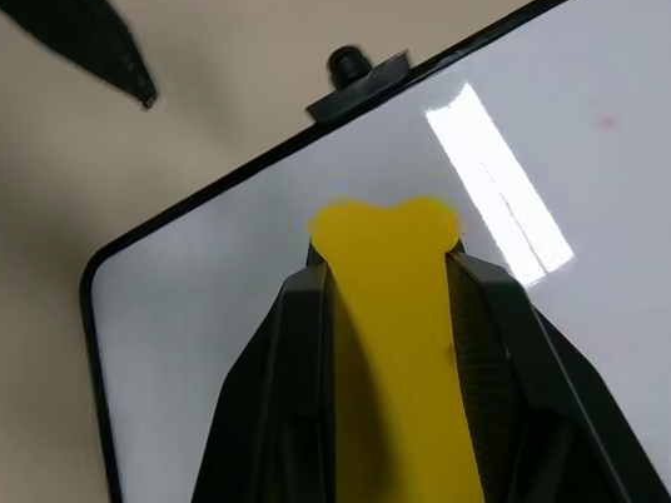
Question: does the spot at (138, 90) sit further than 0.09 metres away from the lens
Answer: Yes

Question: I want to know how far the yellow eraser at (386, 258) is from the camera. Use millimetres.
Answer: 98 millimetres

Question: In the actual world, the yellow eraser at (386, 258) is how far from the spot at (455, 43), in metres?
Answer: 0.082 metres

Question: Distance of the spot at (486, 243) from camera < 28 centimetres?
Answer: Yes

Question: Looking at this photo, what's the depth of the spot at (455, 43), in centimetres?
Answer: 14.3 centimetres

